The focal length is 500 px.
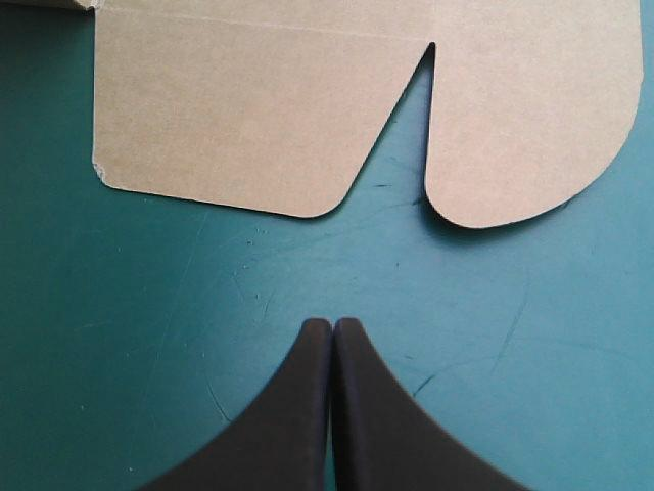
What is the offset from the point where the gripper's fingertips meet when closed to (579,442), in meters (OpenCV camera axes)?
(0.094, 0.050, 0.068)

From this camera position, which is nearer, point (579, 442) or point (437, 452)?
point (437, 452)

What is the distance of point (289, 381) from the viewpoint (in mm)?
89

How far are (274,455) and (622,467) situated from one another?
178mm

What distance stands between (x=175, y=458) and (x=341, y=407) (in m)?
0.130

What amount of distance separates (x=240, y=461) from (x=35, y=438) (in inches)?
6.95

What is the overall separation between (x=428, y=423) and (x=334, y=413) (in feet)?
0.096

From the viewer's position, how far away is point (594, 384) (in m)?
0.197

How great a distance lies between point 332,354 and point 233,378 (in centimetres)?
11.1

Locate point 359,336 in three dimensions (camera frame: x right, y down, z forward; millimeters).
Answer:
(7, 24, 108)

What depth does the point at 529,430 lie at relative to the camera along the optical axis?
19.2cm

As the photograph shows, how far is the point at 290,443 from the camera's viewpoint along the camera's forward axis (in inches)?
2.74

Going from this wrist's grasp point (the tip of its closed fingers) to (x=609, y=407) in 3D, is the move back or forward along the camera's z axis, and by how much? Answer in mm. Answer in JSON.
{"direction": "forward", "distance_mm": 72}

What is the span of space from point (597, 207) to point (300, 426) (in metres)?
0.192

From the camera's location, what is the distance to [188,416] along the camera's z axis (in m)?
0.195

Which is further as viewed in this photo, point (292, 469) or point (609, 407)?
point (609, 407)

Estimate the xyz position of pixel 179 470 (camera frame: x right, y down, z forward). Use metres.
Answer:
(-0.018, 0.030, 0.062)

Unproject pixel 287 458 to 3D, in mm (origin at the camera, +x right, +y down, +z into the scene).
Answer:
(-5, 30, 65)

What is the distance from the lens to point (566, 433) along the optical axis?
0.192 m

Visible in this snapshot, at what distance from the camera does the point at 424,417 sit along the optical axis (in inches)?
3.10

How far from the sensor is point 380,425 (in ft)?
0.248

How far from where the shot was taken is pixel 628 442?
0.190m

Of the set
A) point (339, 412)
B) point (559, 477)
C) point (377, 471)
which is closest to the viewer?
point (377, 471)

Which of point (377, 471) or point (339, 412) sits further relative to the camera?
point (339, 412)

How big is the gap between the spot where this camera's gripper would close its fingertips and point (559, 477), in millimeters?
123

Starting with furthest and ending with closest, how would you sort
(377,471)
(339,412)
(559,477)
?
1. (559,477)
2. (339,412)
3. (377,471)
